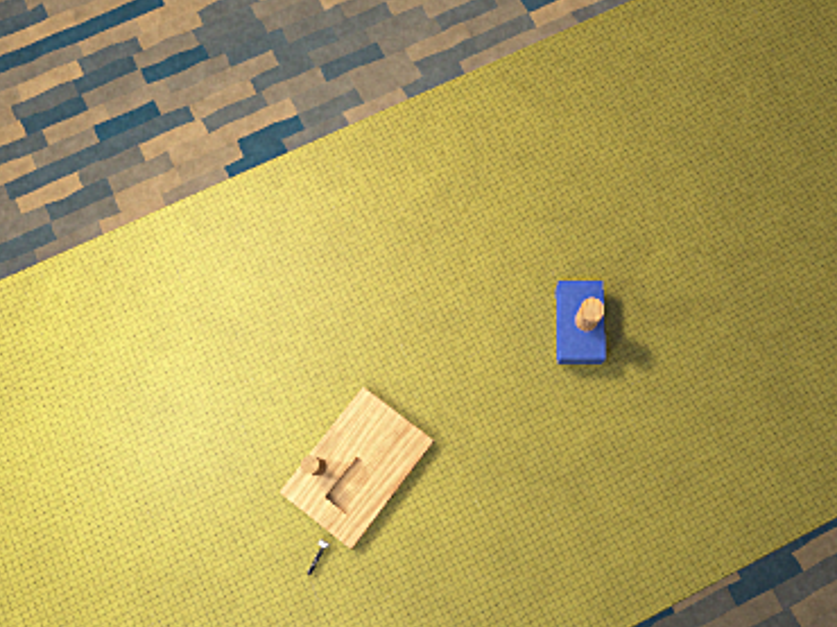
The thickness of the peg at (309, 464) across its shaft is 0.021 m.
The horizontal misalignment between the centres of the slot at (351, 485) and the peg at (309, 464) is 0.046 m.
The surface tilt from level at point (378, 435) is 0 deg.
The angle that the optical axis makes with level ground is 74 deg.
